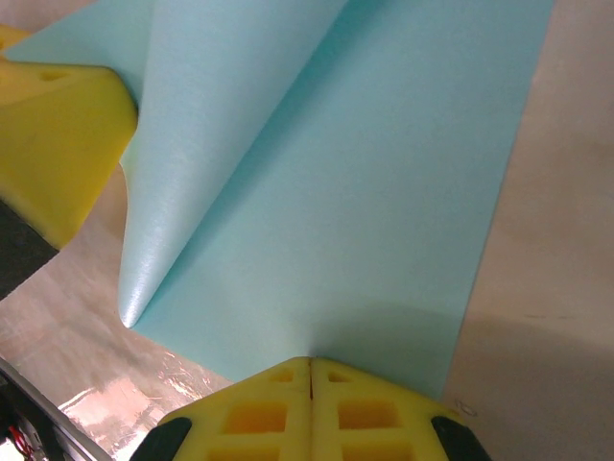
What's the depth to pixel (159, 338)? Answer in a sentence.

From the lens, pixel (159, 338) is about 5.3 inches away.

depth of pixel (313, 119)
Answer in a sentence.

The camera sees pixel (313, 119) at a depth of 2.7 inches.

I need to know: is pixel (160, 330) nearer the camera than pixel (538, 382) is? Answer yes or no.

No

What's the depth of pixel (433, 287) in this frame? Answer in a sentence.

Measured from the camera, pixel (433, 287) is 2.7 inches away.

